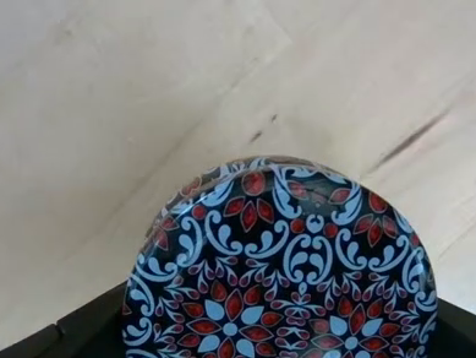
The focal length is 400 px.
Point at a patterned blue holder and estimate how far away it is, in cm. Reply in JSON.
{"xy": [280, 307], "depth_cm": 7.6}
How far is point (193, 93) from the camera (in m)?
0.120
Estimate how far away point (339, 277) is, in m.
0.075
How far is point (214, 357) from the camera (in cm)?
7.8
